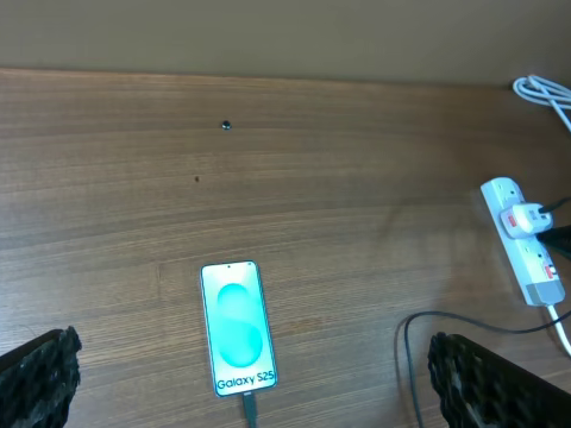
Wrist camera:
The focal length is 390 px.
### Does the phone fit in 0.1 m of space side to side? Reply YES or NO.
YES

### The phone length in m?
0.142 m

